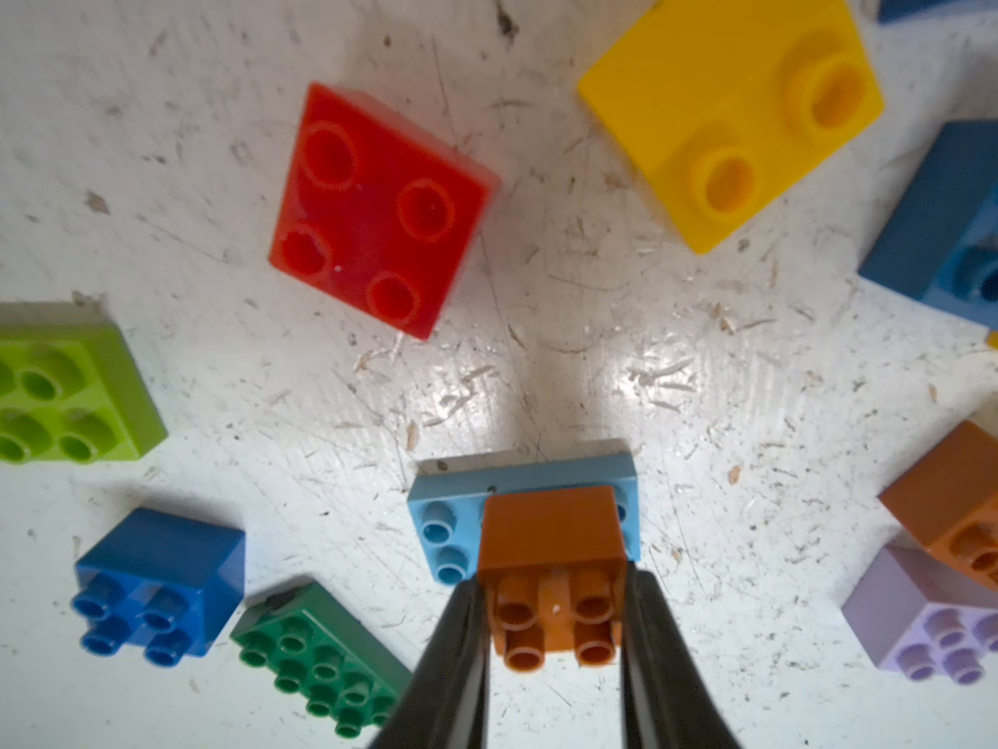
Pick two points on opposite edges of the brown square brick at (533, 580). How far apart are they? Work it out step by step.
Physical span ≈ 3.0 cm
Endpoints: (482, 586), (625, 572)
Span in pixels = sqrt((625 - 482)^2 + (586 - 572)^2) = 144 px
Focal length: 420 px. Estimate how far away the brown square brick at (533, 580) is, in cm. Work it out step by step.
Depth = focal length * physical span / span in pixels = 420 * 3.0 / 144 = 8.8 cm
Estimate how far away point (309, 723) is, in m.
0.173
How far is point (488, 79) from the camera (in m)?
0.086
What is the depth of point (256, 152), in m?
0.090
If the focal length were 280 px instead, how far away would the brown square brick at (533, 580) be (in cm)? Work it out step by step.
Depth = focal length * physical span / span in pixels = 280 * 3.0 / 144 = 5.8 cm
